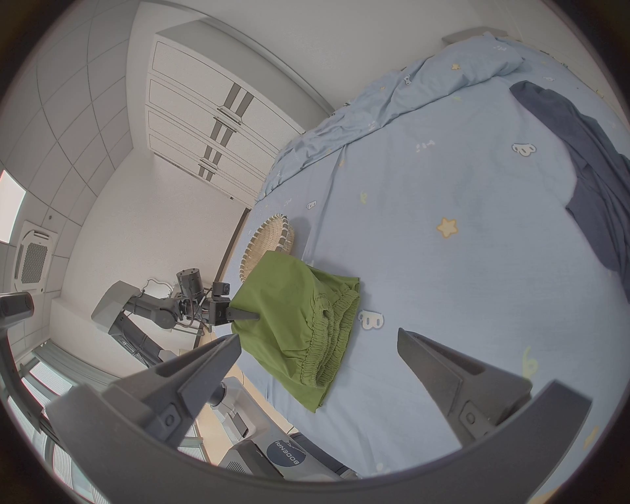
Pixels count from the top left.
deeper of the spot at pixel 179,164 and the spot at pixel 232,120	the spot at pixel 179,164
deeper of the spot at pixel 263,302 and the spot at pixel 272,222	the spot at pixel 272,222
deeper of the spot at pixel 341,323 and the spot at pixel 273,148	the spot at pixel 273,148
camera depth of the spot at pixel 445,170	0.267 m
